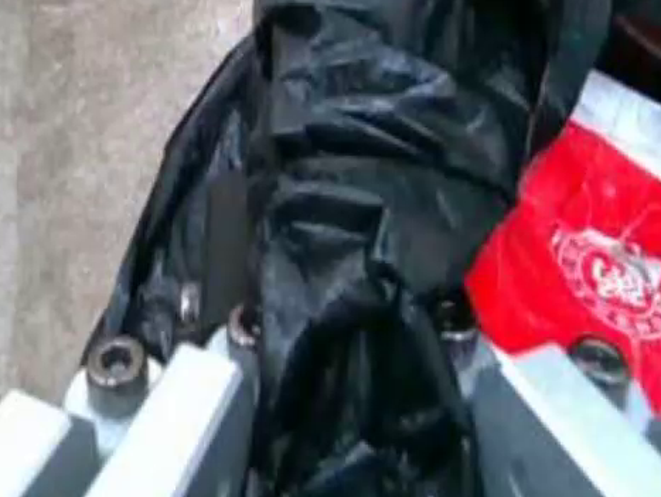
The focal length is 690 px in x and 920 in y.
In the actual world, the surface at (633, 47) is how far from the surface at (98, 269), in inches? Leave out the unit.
15.3

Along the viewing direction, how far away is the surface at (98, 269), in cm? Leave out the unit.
50.5

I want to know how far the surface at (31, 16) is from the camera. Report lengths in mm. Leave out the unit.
634

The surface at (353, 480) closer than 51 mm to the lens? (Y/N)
N

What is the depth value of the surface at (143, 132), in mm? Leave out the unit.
556

